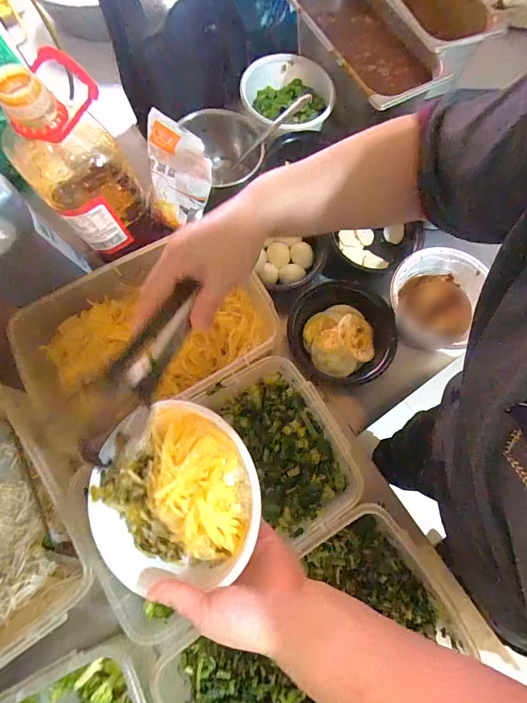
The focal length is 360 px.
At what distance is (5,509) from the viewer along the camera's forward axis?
1.694 ft

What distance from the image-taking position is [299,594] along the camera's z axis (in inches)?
11.72

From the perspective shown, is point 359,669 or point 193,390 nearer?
point 359,669

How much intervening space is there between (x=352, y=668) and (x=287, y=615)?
57mm

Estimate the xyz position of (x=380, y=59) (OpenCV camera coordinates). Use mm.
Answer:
(233, -575, 688)

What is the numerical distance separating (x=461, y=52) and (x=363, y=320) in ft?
1.696

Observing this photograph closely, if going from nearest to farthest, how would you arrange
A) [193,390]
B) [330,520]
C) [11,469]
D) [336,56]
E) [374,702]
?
1. [374,702]
2. [330,520]
3. [193,390]
4. [11,469]
5. [336,56]

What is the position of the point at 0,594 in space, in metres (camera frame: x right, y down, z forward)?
(-0.308, 0.288, 0.465)

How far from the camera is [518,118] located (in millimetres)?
219

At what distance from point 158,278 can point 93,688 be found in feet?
1.632

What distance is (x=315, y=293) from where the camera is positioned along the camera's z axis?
1.876 ft

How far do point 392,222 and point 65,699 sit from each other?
2.211 feet

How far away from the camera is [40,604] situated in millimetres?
456

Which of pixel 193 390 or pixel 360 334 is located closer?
pixel 193 390

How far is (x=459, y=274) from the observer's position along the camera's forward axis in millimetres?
580

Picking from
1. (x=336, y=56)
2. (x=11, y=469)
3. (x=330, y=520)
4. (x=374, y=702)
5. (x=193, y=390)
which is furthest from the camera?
(x=336, y=56)

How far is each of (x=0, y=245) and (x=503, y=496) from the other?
1.746ft

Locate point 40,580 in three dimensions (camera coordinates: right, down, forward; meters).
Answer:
(-0.267, 0.278, 0.471)

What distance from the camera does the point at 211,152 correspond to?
69.9 centimetres

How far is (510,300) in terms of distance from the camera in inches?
10.20

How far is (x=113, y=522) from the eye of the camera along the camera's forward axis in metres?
0.360

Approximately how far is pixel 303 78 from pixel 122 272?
25.01 inches

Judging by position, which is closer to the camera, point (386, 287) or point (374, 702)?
point (374, 702)
